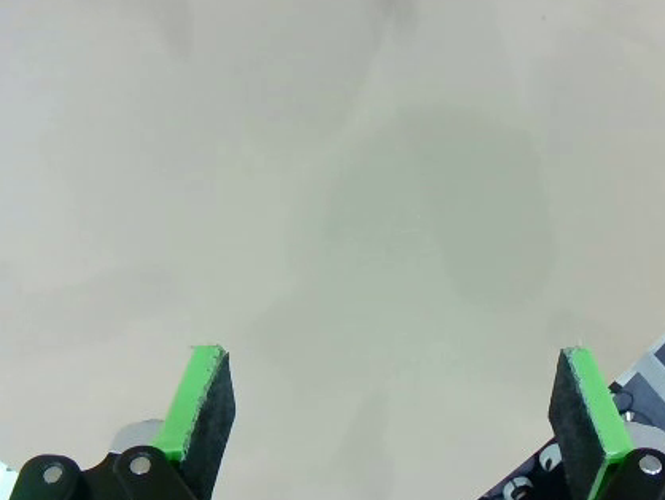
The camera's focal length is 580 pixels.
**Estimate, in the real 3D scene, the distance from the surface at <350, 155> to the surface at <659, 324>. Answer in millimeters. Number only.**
208

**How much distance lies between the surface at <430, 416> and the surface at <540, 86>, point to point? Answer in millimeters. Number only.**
185

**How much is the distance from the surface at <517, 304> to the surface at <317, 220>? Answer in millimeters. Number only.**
113

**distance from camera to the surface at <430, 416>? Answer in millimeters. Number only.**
309

